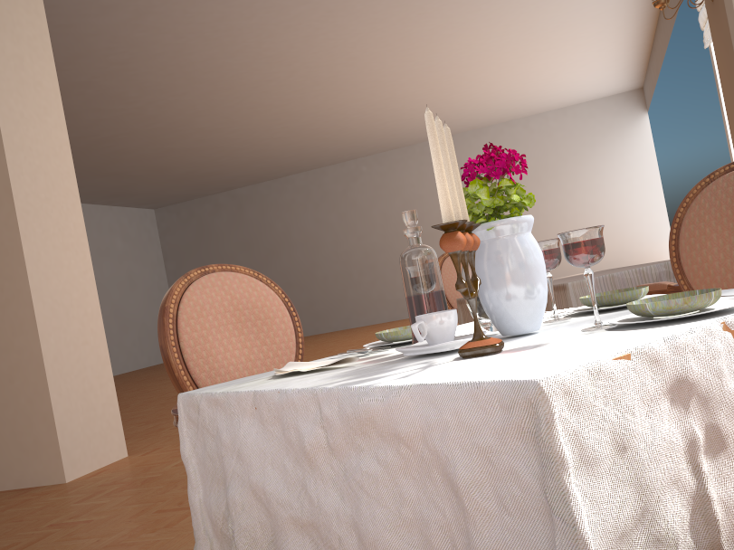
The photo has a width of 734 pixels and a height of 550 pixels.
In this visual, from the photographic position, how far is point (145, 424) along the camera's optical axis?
7.03m

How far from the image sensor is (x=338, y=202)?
1955 centimetres

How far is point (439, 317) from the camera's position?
117cm

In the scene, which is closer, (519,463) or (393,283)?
(519,463)

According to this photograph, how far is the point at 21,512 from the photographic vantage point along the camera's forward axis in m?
4.06

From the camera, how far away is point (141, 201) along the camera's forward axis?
63.5ft

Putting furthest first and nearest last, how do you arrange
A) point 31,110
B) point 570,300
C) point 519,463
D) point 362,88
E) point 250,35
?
point 362,88 → point 250,35 → point 31,110 → point 570,300 → point 519,463

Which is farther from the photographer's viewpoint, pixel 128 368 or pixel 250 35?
pixel 128 368

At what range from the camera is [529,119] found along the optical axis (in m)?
18.2

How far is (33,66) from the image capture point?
5.17 metres

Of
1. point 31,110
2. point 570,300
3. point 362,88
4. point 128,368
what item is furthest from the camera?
point 128,368

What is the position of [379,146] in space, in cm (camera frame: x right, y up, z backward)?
(28, 292, -1839)

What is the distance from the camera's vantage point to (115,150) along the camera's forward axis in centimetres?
1367

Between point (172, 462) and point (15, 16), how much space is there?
3.02m

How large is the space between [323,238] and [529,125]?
18.0ft

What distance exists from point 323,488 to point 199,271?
1.05m

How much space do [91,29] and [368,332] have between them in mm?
9096

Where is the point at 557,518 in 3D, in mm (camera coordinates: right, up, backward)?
(175, -226, -747)

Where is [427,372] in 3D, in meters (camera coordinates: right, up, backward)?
(0.07, -0.12, -0.98)

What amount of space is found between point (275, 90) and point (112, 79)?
2712mm

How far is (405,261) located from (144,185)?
17.0 metres

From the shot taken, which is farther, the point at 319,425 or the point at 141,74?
the point at 141,74

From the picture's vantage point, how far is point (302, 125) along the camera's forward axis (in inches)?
576
